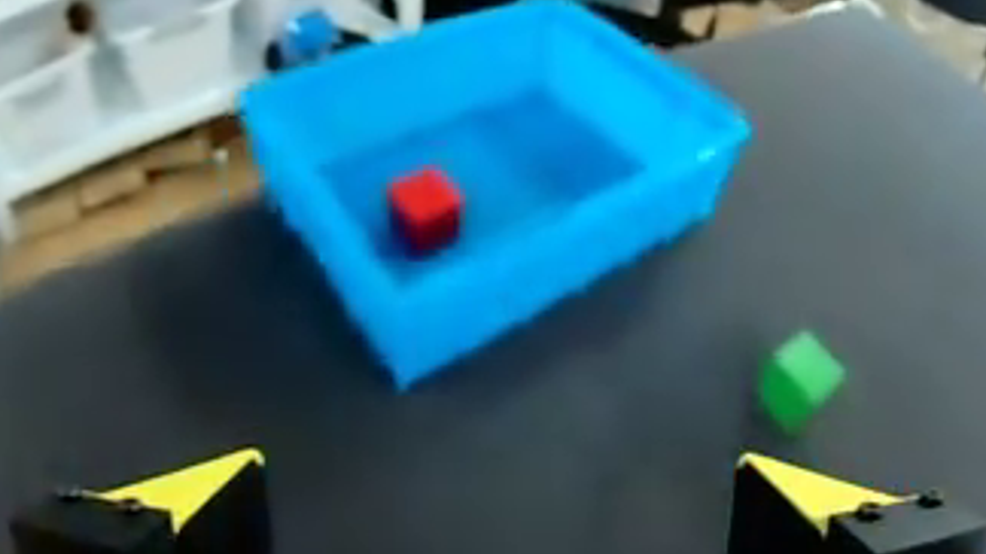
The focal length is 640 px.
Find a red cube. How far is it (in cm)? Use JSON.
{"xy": [427, 205], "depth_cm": 32.4}
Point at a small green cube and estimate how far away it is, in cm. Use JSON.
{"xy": [798, 378], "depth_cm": 27.2}
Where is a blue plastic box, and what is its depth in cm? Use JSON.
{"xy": [582, 150], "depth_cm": 41.3}
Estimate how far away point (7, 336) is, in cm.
26.6
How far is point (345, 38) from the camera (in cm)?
139.8
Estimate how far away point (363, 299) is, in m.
0.27
